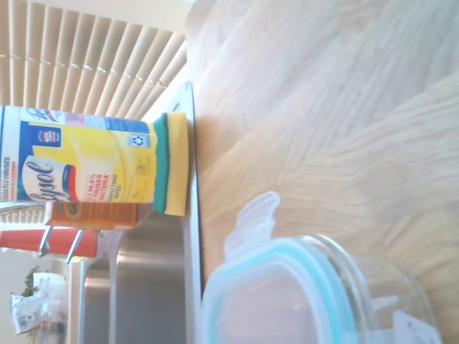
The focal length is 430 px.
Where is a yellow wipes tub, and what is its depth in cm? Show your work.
Position in the image: (62, 157)
Edge pixels: (92, 201), (95, 116)
Apparent size = sqrt((95 - 92)^2 + (201 - 116)^2) = 85 px
Real size: about 10.0 cm
Depth = focal length * real size / apparent size = 430 * 10.0 / 85 = 50.6 cm
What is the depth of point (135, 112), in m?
0.806
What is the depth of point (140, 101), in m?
0.767
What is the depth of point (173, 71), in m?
0.676
